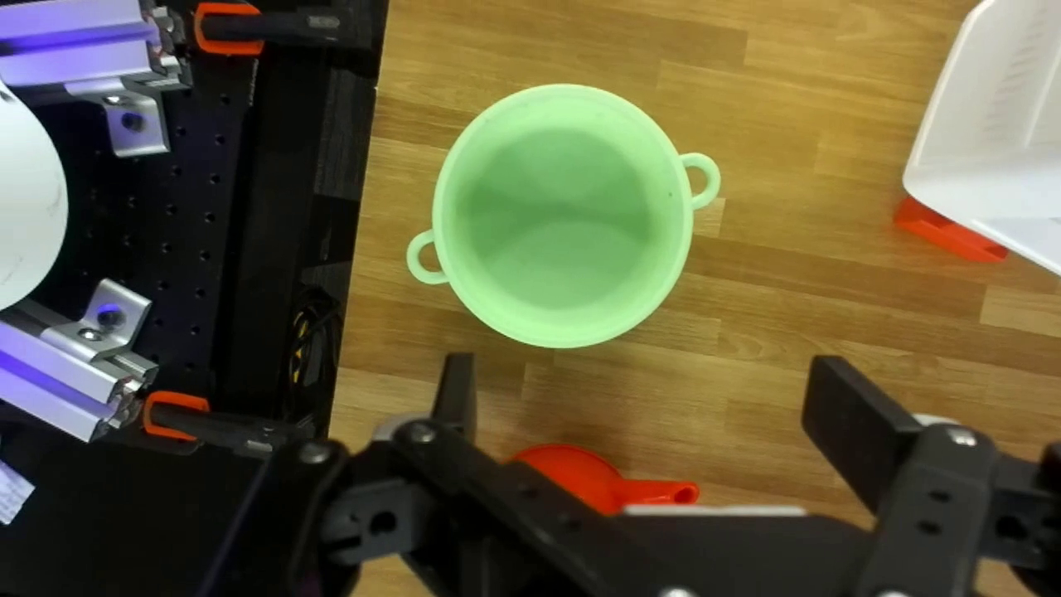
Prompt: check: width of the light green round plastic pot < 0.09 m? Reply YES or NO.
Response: NO

